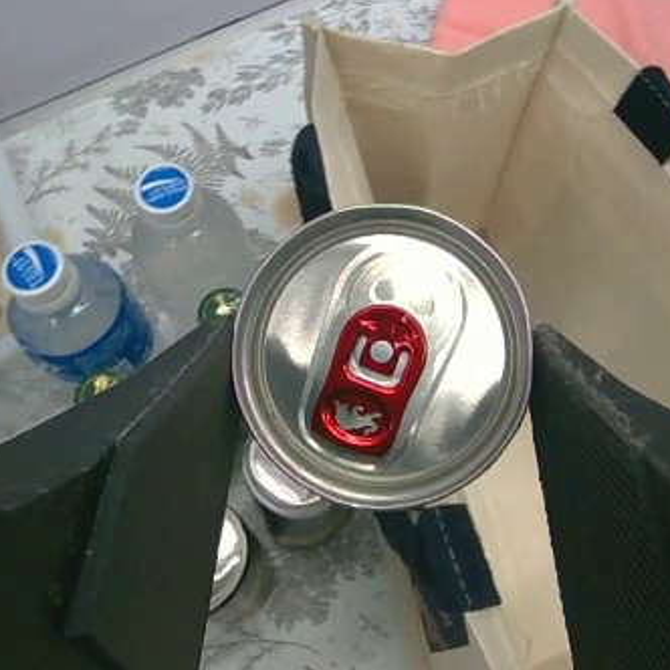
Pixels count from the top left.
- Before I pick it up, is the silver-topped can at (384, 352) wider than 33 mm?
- Yes
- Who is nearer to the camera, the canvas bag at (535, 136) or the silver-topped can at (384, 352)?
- The silver-topped can
